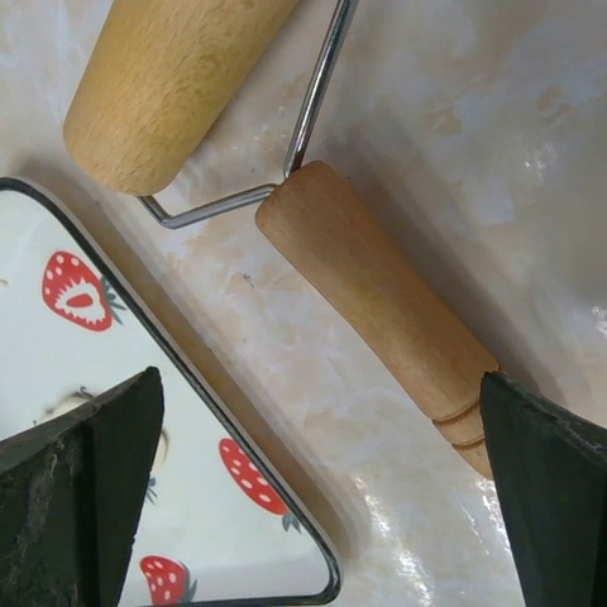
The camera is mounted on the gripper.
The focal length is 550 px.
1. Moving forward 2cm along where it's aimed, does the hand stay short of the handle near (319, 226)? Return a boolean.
true
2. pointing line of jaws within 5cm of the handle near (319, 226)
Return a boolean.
true
